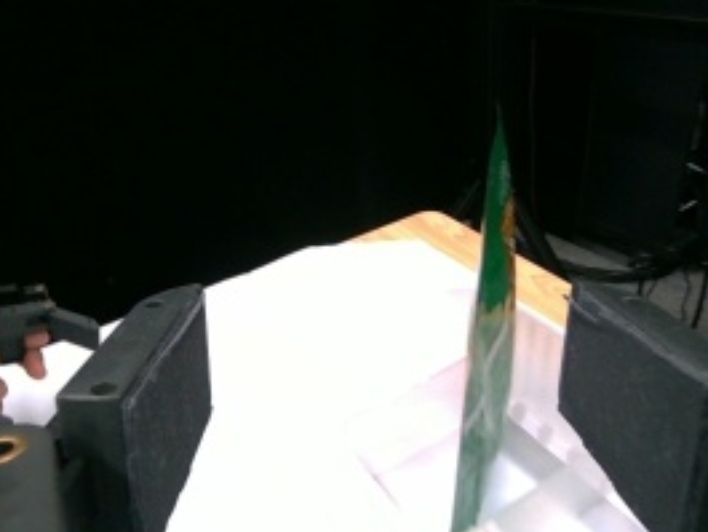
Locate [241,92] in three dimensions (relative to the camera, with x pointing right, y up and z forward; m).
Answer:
(-0.239, 0.369, 1.237)

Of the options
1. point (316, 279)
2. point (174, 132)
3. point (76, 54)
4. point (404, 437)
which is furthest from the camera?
point (174, 132)

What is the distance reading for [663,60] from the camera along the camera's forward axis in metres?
1.528

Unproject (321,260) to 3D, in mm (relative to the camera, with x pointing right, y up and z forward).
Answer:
(-36, 6, 642)

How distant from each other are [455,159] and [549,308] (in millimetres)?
1103

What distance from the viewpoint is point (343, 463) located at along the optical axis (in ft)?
1.337

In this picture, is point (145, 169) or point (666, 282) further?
point (666, 282)

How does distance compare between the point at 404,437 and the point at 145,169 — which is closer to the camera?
the point at 404,437

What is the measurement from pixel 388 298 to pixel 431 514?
0.242 m

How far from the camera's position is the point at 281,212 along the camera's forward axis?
141.1cm

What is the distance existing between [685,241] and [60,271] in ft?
5.435

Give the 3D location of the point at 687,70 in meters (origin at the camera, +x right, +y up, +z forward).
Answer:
(0.845, 0.494, 1.501)

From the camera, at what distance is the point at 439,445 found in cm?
41.2

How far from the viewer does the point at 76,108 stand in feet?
3.589

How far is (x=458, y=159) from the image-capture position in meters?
1.601

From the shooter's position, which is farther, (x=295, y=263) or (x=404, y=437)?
(x=295, y=263)

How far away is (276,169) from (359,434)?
41.66 inches

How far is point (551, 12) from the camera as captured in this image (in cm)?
127.4

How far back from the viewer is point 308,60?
127.7 cm

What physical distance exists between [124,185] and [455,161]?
0.860m

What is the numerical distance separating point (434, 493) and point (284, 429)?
0.405ft

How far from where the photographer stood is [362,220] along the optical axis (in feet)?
5.029

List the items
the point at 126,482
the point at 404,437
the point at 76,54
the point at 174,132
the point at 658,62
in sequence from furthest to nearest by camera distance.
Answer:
the point at 658,62
the point at 174,132
the point at 76,54
the point at 404,437
the point at 126,482
